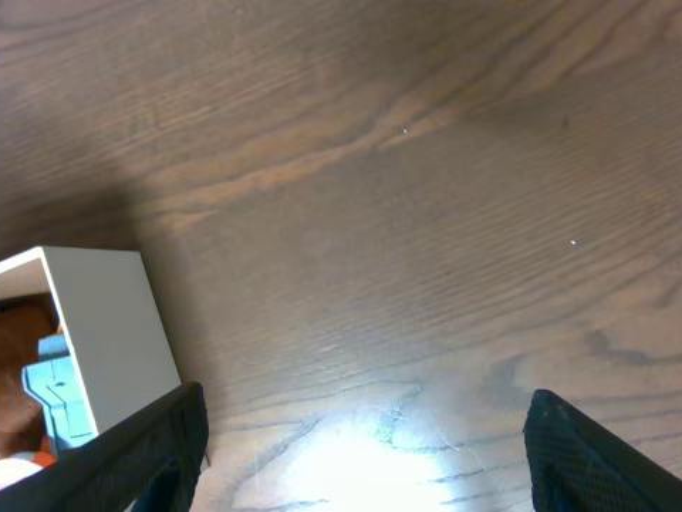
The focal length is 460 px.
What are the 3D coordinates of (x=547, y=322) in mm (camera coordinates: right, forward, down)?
(150, 327, 48)

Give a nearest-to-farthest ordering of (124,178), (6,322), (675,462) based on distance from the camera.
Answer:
(675,462) → (6,322) → (124,178)

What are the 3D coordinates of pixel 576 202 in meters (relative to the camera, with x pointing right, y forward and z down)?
(0.172, 0.327, -0.039)

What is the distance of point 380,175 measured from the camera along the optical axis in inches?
14.03

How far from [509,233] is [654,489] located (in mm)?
296

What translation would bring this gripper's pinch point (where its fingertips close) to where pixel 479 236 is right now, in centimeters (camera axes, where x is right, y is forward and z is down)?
(9.9, 24.5, -4.9)

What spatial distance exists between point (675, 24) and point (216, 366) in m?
0.431

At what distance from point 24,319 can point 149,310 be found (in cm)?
9.2

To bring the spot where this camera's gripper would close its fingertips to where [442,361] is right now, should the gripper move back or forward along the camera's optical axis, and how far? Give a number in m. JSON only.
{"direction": "forward", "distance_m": 0.246}

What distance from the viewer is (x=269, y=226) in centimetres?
37.2

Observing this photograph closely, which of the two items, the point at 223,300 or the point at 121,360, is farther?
the point at 223,300

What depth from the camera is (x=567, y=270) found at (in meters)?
0.326

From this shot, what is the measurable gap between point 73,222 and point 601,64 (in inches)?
17.49

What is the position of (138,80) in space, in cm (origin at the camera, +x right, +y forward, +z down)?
(-17.3, 40.0, -15.0)

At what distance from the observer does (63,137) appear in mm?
412

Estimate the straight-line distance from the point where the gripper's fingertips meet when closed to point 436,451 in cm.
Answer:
27.6

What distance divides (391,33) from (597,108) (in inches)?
6.53

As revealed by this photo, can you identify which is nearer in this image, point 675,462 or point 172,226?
point 675,462

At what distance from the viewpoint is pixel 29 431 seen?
0.338m

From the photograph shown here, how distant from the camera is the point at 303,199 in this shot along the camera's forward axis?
367mm

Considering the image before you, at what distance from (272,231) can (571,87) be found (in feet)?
0.827

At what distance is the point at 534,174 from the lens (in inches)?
13.13

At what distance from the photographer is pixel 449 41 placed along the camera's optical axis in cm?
35.0

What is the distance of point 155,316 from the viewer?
1.245ft

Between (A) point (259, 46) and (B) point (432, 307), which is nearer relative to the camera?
(B) point (432, 307)

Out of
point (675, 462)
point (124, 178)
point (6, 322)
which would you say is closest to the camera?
point (675, 462)

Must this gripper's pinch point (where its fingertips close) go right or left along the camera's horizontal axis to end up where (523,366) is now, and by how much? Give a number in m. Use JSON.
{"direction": "right", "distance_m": 0.129}
